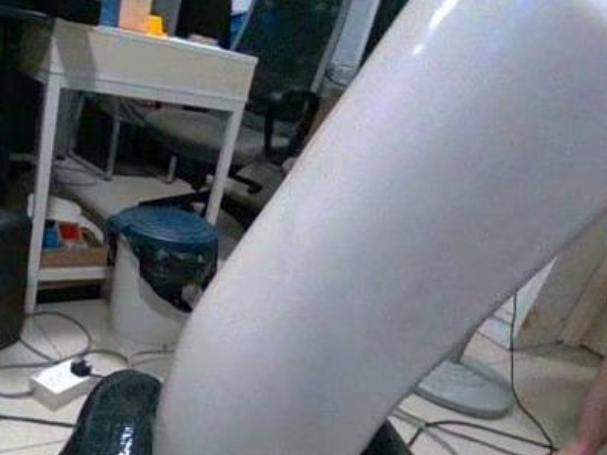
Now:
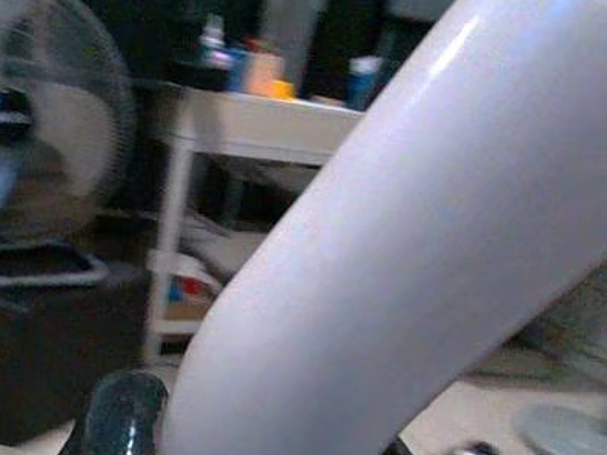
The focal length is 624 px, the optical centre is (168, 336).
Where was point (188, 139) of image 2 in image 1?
[59, 74]
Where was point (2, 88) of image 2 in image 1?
out of view
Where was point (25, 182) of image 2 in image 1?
out of view
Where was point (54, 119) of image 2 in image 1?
out of view
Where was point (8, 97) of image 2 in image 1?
out of view
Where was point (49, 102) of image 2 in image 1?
out of view
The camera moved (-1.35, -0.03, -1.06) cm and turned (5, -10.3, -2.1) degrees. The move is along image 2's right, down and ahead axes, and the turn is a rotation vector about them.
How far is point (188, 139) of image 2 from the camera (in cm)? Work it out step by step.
Same point in image 1: (59, 74)
Lens distortion: small
Without the rotation = (59, 74) rotated by (-5, 10.3, 2.1) degrees = (182, 137)
Disparity in x = 182 − 188 = -6 px, too small to triangulate
Depth by eye ≈ 129.0 cm
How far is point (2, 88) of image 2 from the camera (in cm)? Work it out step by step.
Same point in image 1: out of view, so can't triangulate
Depth by eye ≈ 97.7 cm
